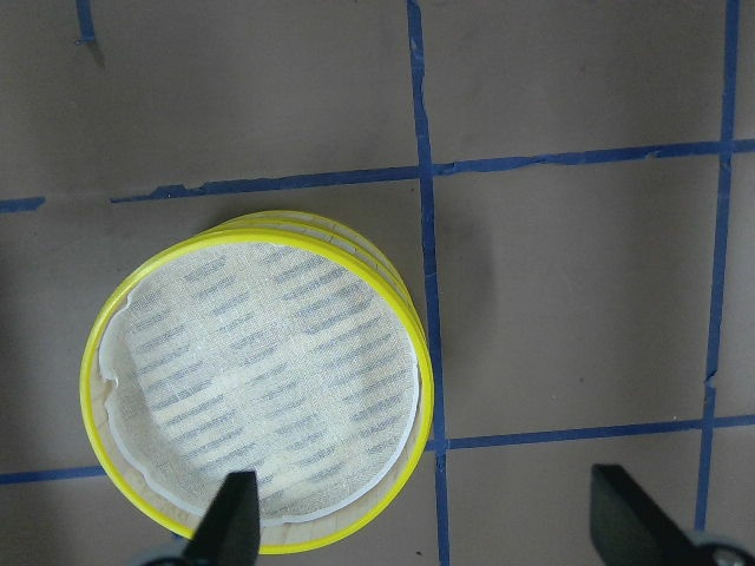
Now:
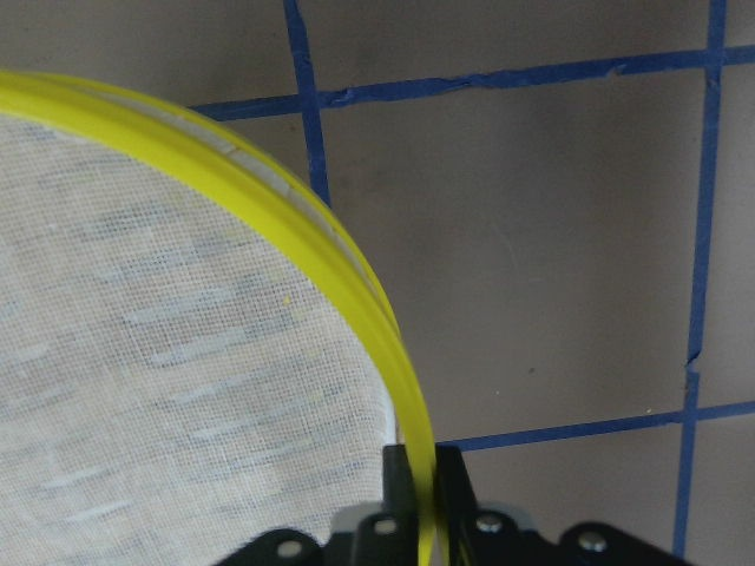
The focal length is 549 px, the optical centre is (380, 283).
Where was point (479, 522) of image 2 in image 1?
on the gripper
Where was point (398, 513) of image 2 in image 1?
on the gripper
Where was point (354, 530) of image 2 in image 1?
on the gripper
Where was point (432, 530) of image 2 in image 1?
moved
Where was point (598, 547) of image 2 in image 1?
on the gripper
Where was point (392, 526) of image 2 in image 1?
on the gripper
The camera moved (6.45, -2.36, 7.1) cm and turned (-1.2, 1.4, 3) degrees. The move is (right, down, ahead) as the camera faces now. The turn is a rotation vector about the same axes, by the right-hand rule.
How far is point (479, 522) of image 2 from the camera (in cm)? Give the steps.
Same point in image 1: it moves with the camera, so can't triangulate
Depth ~ 11.3 cm
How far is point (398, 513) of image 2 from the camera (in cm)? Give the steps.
Same point in image 1: it moves with the camera, so can't triangulate
Depth ~ 11.9 cm
